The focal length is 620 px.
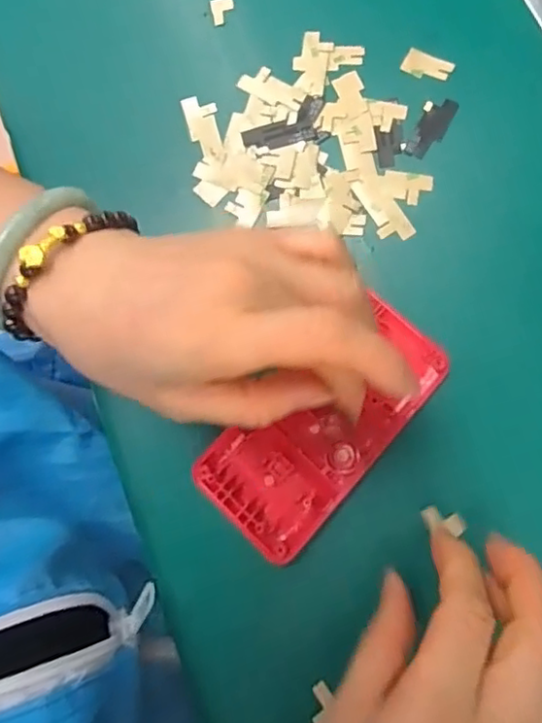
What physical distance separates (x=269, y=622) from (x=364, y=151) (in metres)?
0.248

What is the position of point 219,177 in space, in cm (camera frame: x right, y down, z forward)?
(-2.6, -10.6, 33.2)

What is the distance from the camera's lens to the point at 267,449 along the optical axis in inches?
12.36

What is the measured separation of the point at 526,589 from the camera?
0.744 feet

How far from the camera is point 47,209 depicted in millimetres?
255

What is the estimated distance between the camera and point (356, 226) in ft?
1.042

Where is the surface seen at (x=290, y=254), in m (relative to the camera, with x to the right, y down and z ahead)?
(0.009, -0.045, 0.232)

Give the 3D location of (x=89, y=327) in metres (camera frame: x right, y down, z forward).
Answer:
(-0.061, -0.018, 0.234)

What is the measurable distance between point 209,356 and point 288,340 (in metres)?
0.027

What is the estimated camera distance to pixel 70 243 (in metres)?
0.248

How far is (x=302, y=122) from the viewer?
1.054ft

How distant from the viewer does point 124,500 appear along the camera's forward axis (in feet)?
1.177

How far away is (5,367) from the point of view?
31.1 cm

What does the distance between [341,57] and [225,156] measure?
0.288 ft

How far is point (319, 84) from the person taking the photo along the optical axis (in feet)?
1.066
